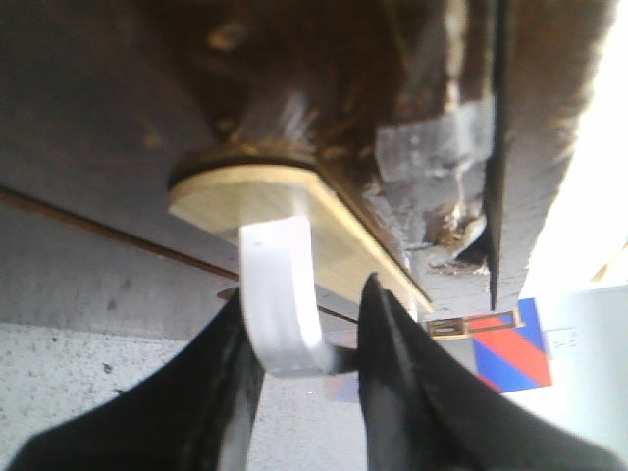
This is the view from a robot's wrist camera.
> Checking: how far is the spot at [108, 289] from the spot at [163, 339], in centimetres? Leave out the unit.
14.3
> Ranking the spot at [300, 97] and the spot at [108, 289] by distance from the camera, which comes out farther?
spot at [108, 289]
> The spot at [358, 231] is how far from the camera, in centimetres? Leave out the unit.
11.2
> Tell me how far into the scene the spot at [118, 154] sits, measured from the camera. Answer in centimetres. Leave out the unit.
7.6
